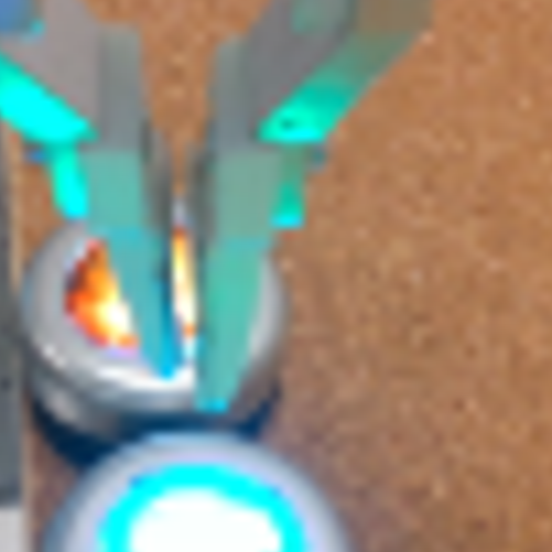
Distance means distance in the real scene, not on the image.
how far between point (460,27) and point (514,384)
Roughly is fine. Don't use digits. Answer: sixteen centimetres
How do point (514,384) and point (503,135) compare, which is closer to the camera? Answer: point (514,384)
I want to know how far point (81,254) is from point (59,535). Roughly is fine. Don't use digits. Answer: eight centimetres
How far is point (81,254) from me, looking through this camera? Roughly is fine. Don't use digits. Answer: twenty-nine centimetres
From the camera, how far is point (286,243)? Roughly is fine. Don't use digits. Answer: thirty-five centimetres
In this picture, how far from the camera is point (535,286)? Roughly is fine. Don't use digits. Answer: thirty-four centimetres
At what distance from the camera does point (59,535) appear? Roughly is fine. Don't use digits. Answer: twenty-four centimetres
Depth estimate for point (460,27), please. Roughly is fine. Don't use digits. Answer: forty-two centimetres
